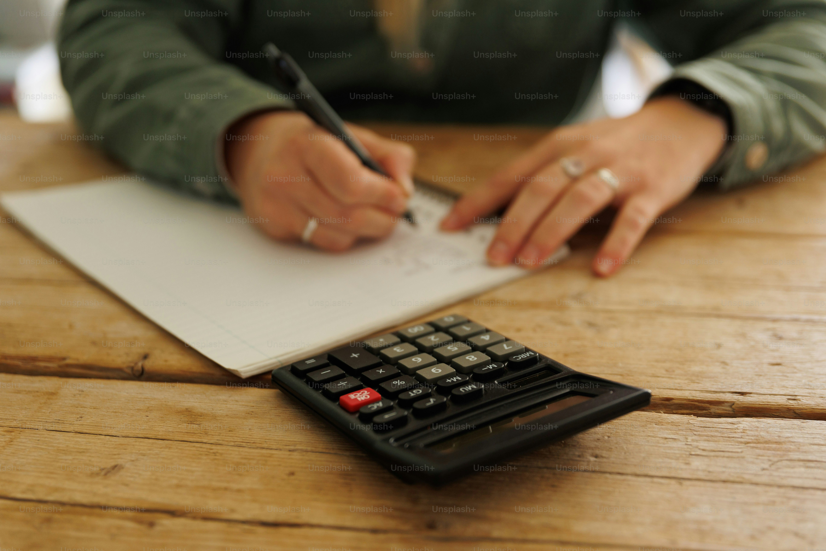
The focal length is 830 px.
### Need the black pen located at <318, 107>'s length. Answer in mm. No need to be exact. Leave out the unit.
148

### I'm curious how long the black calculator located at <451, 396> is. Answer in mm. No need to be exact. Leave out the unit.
162

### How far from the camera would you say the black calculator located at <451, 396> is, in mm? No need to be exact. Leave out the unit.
359

